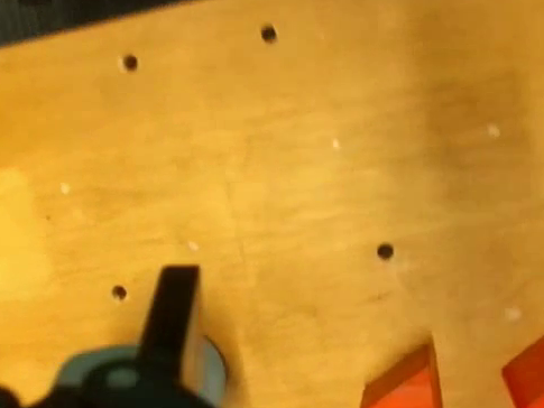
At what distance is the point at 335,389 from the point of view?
486 mm

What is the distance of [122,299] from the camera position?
1.676 feet

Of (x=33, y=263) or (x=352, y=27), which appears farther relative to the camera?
(x=33, y=263)

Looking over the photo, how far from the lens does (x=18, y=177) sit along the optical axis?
51.2 cm

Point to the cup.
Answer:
[212, 372]

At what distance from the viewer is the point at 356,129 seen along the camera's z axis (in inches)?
18.36

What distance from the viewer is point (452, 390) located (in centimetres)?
47.6

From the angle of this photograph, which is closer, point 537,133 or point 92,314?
point 537,133

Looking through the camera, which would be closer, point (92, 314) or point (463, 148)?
point (463, 148)

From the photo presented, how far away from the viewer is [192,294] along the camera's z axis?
139 millimetres

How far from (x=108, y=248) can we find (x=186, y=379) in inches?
15.22

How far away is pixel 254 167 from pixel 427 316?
133 mm

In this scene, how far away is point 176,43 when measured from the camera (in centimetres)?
48.0

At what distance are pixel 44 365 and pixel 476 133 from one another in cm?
30.5

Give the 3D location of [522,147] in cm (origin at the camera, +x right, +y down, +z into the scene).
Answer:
(13.7, -3.1, 45.0)

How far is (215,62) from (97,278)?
15.3cm

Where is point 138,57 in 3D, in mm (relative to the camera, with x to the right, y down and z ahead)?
(-78, -85, 486)

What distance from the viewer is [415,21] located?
1.479ft
